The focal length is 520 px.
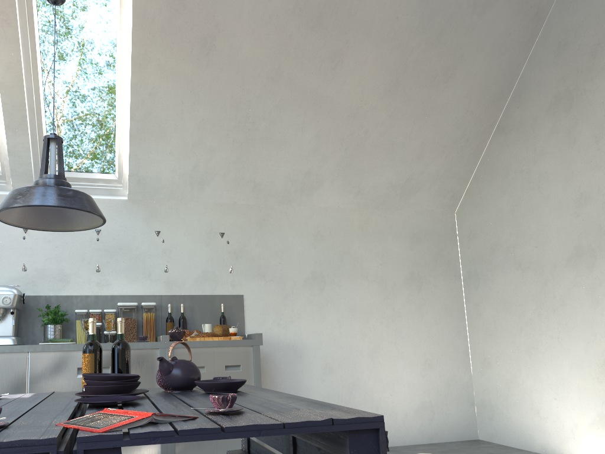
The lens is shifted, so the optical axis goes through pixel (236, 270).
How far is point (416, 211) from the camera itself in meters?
5.46

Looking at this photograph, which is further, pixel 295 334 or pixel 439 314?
pixel 439 314

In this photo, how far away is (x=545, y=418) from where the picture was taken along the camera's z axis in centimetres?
444

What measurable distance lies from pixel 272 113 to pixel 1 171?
241 centimetres

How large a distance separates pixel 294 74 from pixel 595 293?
9.56 feet

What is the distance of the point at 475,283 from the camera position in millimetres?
5271

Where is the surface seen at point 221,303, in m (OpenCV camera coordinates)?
(-0.16, 0.30, 4.79)

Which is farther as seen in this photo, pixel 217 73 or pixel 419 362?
pixel 419 362

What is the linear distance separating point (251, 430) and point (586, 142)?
413 centimetres

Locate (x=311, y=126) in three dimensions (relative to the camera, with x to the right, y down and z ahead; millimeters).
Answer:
(662, -1292, 4630)

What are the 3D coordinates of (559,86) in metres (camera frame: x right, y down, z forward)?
(2.68, -1.54, 4.29)

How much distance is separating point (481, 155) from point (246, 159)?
2.42m

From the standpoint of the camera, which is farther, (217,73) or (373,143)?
(373,143)

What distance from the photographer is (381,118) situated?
4711mm

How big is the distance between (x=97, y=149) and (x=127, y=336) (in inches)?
65.5

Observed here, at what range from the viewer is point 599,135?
155 inches

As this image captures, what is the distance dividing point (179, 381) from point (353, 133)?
3287 millimetres

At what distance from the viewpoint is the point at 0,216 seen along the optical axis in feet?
6.87

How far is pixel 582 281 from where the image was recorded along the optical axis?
4.08 meters

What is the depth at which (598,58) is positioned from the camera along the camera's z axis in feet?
13.0

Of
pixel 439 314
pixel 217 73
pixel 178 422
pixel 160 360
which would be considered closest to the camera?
pixel 178 422

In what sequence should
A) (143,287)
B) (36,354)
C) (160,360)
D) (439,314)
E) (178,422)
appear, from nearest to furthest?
(178,422) < (160,360) < (36,354) < (143,287) < (439,314)

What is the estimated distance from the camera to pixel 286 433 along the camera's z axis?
4.19ft
